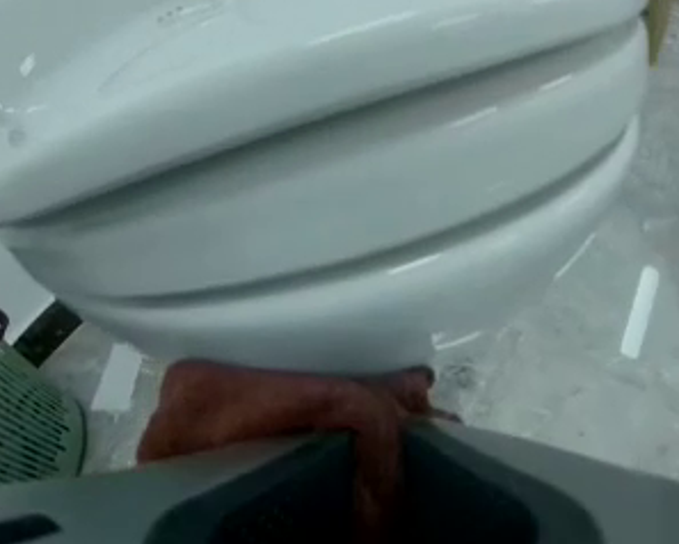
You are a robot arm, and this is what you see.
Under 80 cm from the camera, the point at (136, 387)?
yes
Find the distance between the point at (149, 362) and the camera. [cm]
approximately 63.7 cm
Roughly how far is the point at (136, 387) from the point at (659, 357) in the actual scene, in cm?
approximately 86.8 cm
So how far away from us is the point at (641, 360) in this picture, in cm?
approximately 36.0 cm
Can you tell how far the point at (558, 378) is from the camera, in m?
approximately 0.393 m
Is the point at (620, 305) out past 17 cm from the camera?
yes
